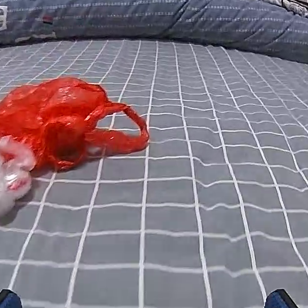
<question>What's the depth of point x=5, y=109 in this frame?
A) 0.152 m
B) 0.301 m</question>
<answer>B</answer>
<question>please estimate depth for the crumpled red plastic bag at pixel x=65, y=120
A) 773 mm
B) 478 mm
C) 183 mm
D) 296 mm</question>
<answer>D</answer>
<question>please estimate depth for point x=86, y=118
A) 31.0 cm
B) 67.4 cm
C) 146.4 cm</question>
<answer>A</answer>
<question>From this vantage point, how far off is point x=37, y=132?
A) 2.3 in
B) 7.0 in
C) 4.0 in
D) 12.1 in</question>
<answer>D</answer>
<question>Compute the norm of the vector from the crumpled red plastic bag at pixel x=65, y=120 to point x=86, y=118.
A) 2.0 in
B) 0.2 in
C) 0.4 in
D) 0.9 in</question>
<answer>D</answer>
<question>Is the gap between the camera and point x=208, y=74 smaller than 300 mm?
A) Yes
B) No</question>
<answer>B</answer>
